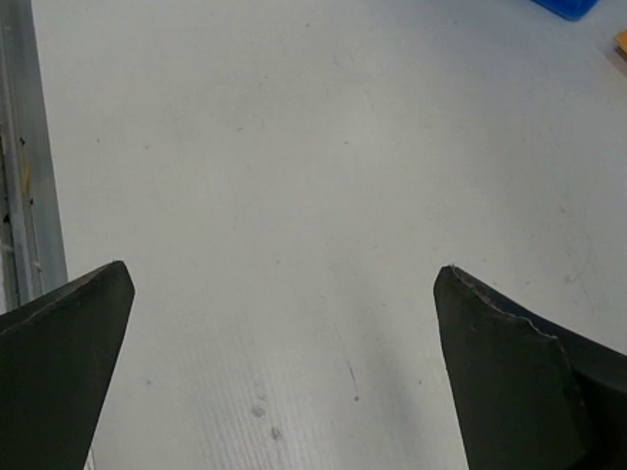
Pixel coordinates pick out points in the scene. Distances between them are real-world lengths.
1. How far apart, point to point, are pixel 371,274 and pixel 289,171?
about 8.4 cm
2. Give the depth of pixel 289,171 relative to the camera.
about 35.2 cm
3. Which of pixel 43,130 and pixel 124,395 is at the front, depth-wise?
pixel 124,395
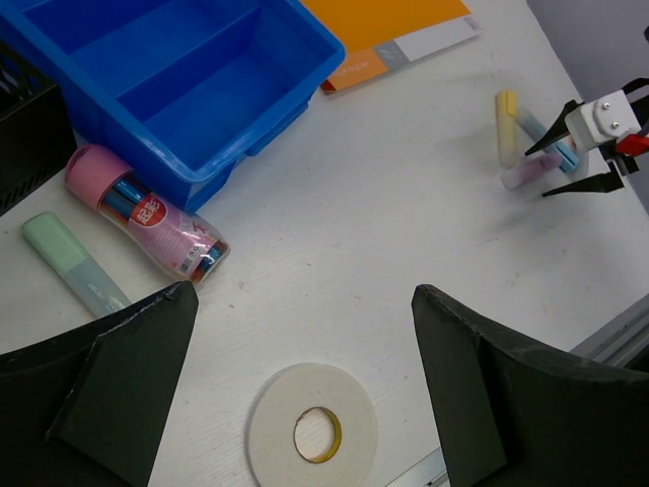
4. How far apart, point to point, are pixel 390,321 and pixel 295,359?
about 10.4 cm
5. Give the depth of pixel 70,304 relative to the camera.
about 28.4 cm
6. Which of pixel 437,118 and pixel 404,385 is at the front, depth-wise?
pixel 404,385
